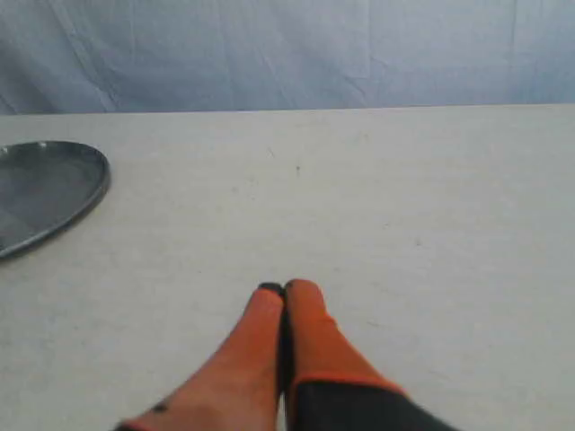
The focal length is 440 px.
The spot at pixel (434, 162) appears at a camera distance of 51cm.
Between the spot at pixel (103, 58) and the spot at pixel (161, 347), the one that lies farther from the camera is the spot at pixel (103, 58).
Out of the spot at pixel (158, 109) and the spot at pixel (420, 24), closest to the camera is the spot at pixel (420, 24).
